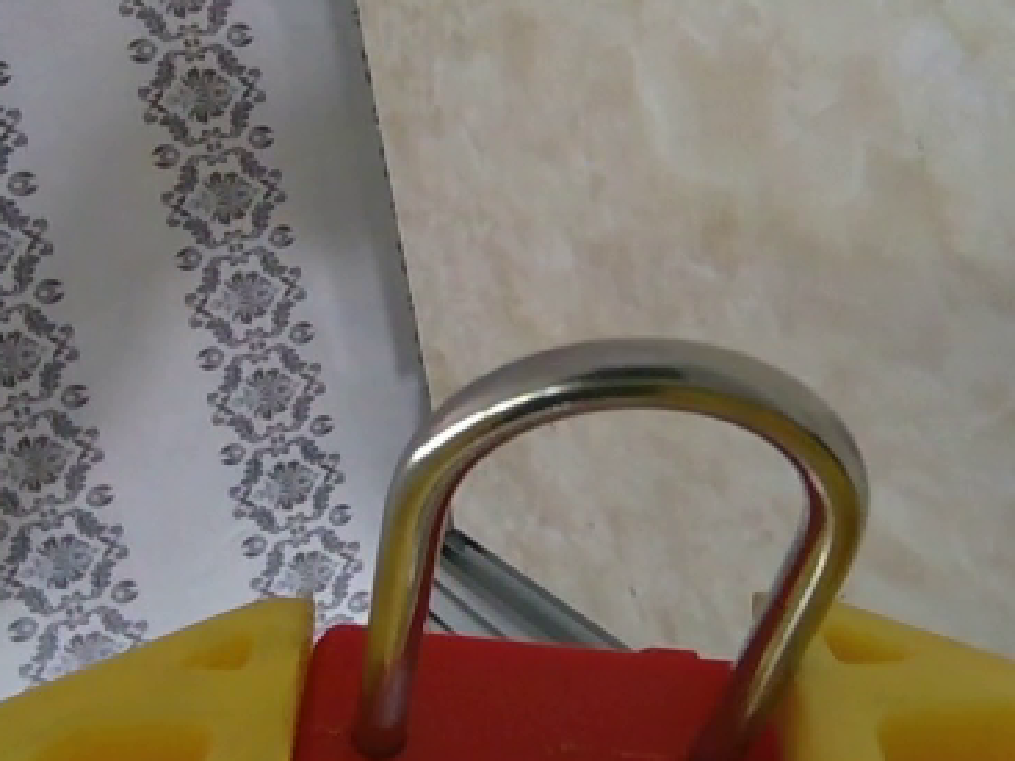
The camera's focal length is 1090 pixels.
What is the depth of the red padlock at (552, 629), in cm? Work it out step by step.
True size: about 2.9 cm
Endpoints: (374, 598), (788, 671)
Size in the image = sqrt((788 - 374)^2 + (671 - 598)^2) = 420 px
Depth = focal length * true size / size in the image = 1090 * 2.9 / 420 = 7.5 cm
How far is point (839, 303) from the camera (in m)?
0.31
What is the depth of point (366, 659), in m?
0.08
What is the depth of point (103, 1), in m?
0.59
